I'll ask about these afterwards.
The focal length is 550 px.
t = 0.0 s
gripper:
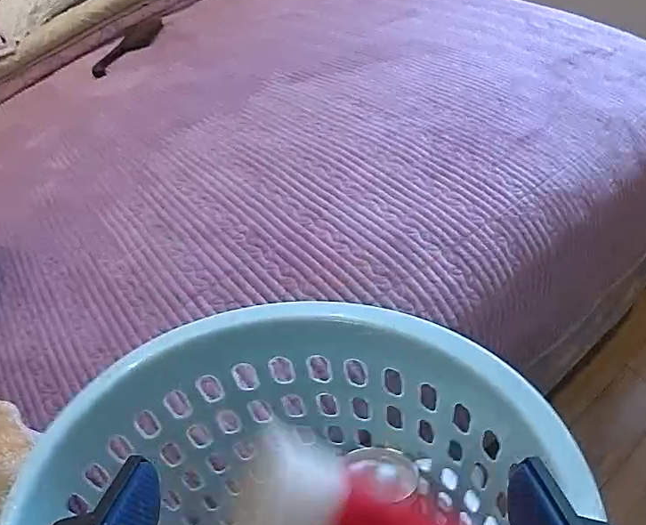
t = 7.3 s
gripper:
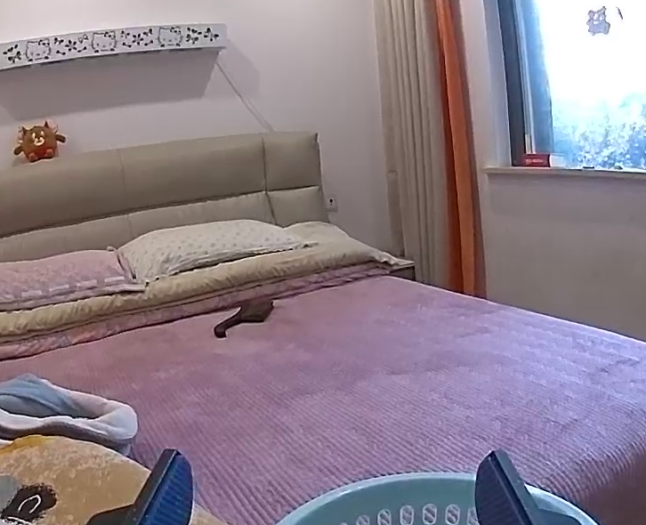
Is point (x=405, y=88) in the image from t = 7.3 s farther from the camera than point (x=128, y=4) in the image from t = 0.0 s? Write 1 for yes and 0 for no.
1
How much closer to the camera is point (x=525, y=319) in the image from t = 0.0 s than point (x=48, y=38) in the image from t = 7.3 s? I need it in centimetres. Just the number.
147.2
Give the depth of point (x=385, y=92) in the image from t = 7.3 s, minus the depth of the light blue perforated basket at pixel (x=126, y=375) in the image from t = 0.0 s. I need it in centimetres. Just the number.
256.5
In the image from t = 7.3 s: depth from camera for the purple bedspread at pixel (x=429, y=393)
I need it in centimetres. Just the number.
101.9
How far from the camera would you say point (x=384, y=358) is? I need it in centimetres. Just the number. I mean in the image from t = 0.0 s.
26.3
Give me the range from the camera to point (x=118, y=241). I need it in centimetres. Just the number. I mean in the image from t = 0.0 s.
64.9
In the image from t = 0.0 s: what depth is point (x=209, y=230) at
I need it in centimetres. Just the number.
62.2
